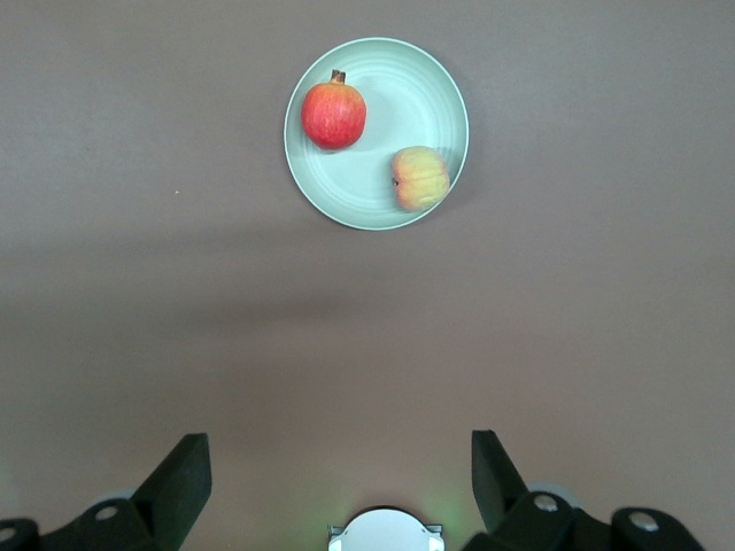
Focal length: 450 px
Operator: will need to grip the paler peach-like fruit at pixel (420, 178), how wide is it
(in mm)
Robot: Approximately 62 mm.
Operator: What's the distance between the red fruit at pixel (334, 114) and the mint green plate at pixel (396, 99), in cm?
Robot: Approximately 11.2 cm.
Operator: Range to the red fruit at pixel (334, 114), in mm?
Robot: Approximately 465 mm.
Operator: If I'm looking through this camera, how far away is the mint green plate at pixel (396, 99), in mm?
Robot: About 539 mm from the camera.
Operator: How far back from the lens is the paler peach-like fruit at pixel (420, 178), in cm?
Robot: Depth: 50.8 cm.
